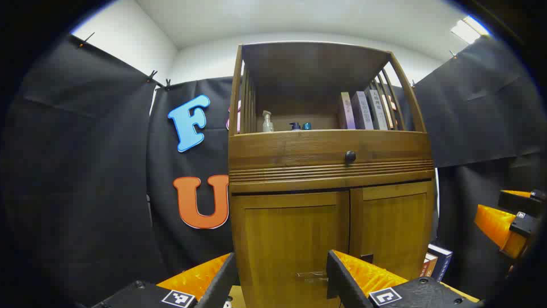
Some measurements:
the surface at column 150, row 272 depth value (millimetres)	526
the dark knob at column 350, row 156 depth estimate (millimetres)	370
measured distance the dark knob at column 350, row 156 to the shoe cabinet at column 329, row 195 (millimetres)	106
